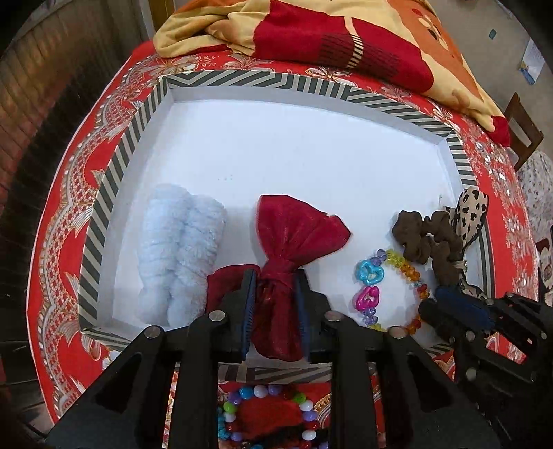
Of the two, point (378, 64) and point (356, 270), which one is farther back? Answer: Point (378, 64).
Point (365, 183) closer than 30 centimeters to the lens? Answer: Yes
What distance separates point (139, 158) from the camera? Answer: Roughly 14.4 centimeters from the viewpoint.
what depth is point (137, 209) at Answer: 14.2 centimeters.
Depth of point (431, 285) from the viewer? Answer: Estimated at 14.0 centimeters.
